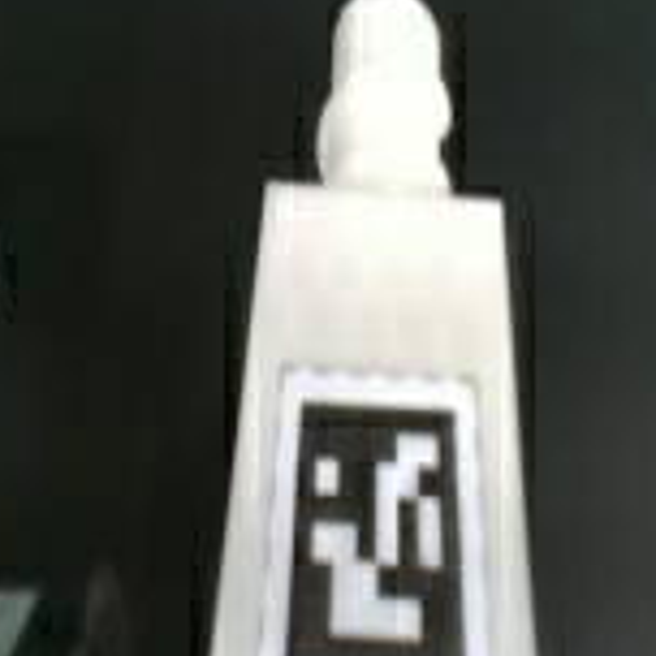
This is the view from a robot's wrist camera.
Estimate the camera's range to the spot at 433,170. In centimeters, please. Format: JSON
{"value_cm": 11.1}
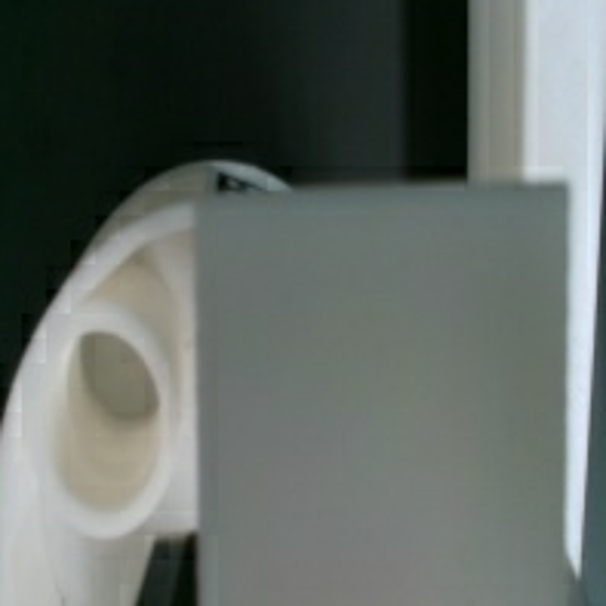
Estimate the camera's range to the seat disc seen at 112,401. In centimeters, please. Format: JSON
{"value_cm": 13.3}
